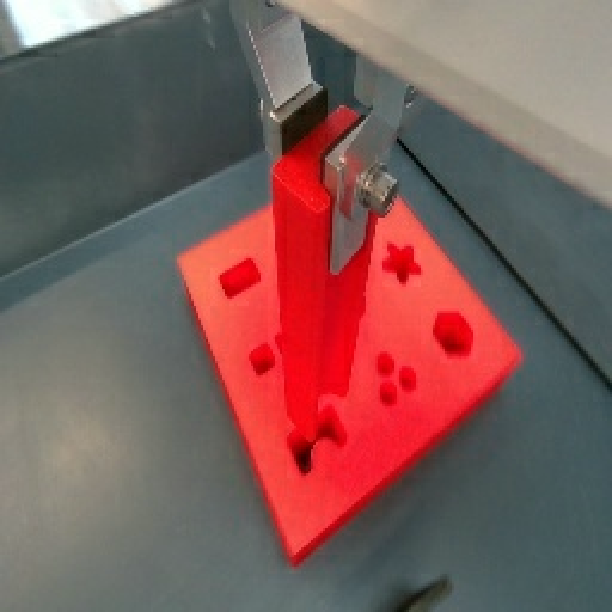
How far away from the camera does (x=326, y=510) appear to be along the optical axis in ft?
0.857

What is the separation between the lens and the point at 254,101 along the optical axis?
1.542 ft

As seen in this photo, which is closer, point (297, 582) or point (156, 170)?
point (297, 582)

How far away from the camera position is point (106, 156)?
1.350ft

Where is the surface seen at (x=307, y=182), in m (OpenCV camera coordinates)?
(0.003, -0.031, 0.127)

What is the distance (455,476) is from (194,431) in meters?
0.231

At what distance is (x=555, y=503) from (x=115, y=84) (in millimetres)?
513

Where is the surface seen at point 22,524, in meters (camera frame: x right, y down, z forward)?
(-0.224, 0.133, 0.299)

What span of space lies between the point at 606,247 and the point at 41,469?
53.9 centimetres

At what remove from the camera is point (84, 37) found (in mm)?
363

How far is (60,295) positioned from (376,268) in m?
0.334

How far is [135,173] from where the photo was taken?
0.434 meters

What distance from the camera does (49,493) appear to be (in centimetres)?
31.0

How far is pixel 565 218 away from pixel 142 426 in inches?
17.44

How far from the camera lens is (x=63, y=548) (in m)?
0.293

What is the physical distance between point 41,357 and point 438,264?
39.6 centimetres

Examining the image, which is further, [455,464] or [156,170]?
[156,170]

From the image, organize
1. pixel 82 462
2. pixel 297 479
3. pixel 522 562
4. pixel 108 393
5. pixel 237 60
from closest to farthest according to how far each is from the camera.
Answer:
pixel 297 479 → pixel 522 562 → pixel 82 462 → pixel 108 393 → pixel 237 60

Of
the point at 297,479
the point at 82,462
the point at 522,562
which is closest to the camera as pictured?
the point at 297,479

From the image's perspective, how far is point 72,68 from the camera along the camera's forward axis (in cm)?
36.4

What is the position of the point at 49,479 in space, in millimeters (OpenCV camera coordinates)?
(-213, 111, 315)

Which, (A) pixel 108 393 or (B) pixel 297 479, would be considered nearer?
(B) pixel 297 479

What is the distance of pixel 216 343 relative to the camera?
319 mm
